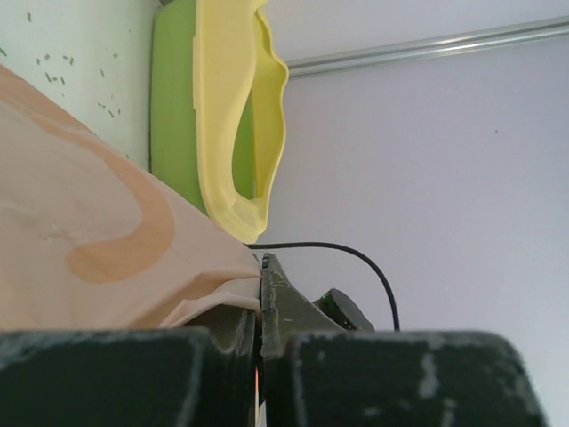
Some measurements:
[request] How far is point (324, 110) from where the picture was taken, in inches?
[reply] The camera is 32in from point (324, 110).
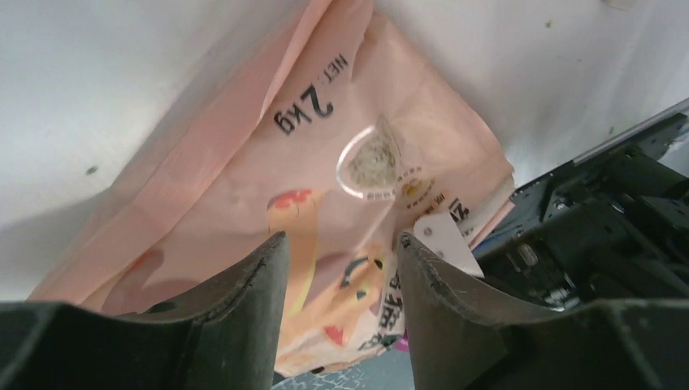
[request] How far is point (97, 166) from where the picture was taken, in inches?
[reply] The camera is 7in from point (97, 166).
